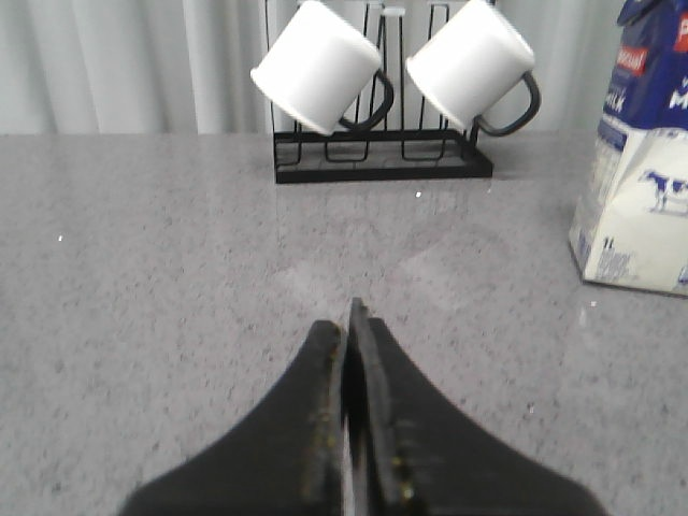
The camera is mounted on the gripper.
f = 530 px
Operator: Not the pixel distance, the real one: how far is pixel (348, 462) from pixel (238, 81) in mm? Roughly is fine. Leave out the unit.
Robot: 554
Operator: For this image, is pixel (316, 239) less than 900 mm away from the camera? Yes or no?
Robot: Yes.
Operator: From pixel (589, 138), how far is pixel (316, 239) in mm? Roughly is fine. Leave out the unit.
Robot: 456
